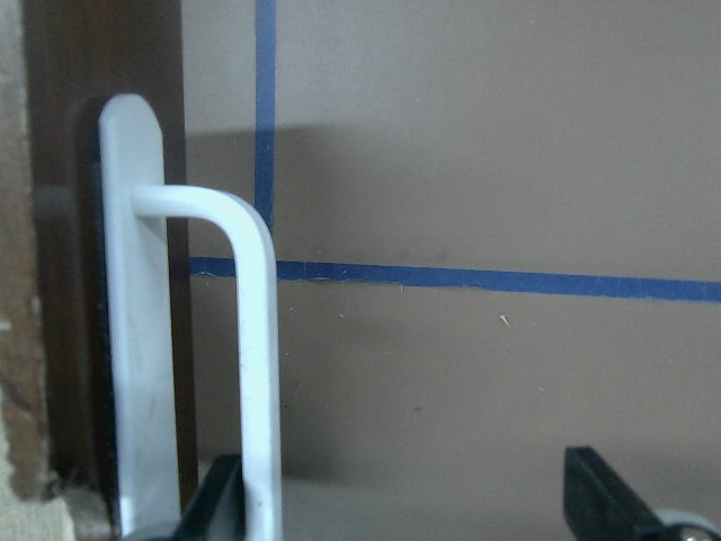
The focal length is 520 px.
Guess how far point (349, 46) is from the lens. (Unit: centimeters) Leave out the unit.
25.6
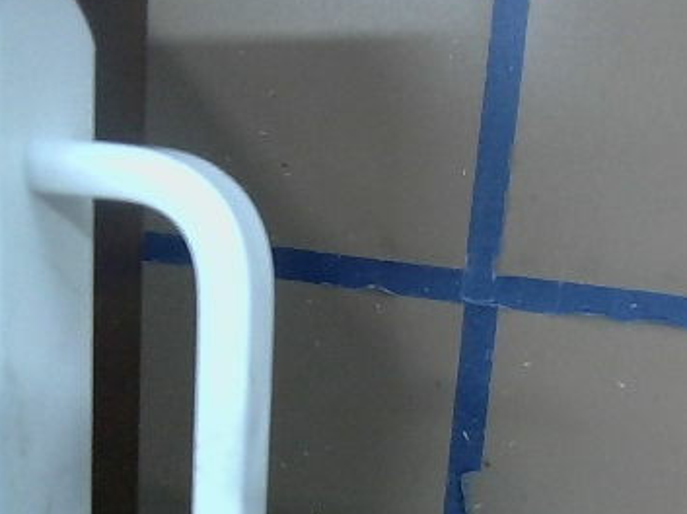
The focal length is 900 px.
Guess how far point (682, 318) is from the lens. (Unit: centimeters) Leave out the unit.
24.1
